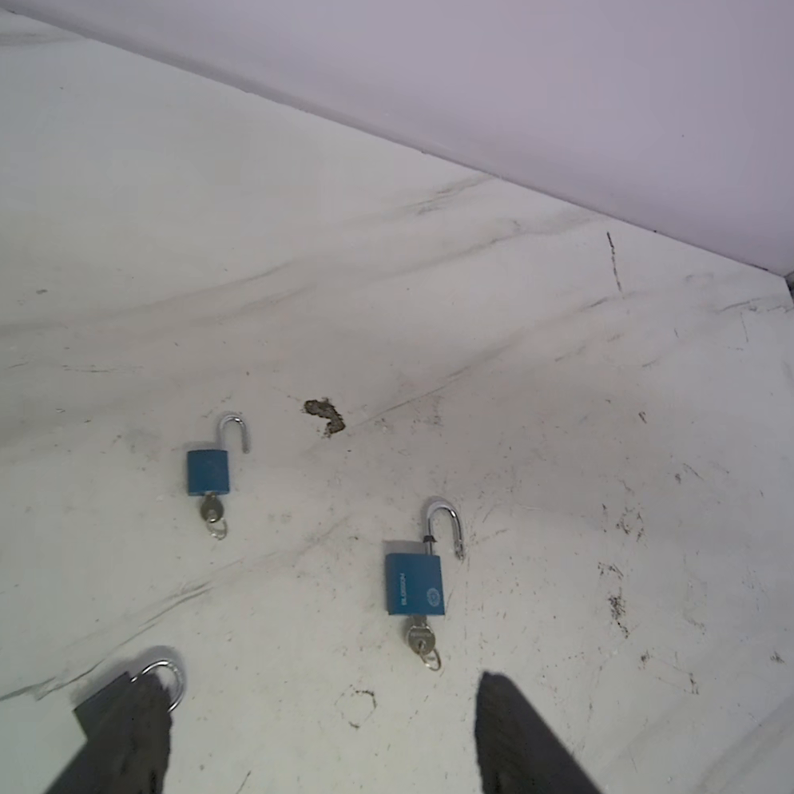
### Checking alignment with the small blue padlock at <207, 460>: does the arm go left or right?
left

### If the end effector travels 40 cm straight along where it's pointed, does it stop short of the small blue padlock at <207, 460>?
nope

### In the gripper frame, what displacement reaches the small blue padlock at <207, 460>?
left by 7.0 cm, then down by 8.8 cm, then forward by 21.7 cm

